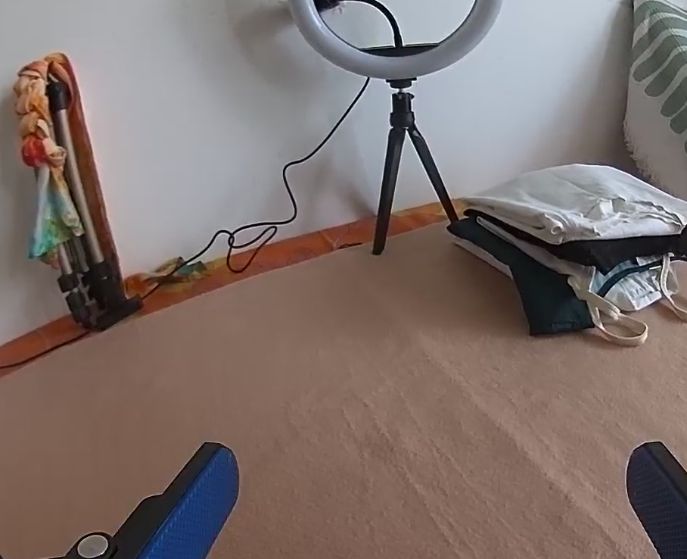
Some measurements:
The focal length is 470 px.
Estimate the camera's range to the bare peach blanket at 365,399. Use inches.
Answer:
15.0
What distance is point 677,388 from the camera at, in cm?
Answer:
33.0
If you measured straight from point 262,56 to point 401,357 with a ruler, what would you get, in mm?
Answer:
431
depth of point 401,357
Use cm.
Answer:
42.2
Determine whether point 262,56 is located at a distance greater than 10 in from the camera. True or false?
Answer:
true
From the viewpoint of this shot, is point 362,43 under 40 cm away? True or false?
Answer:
false
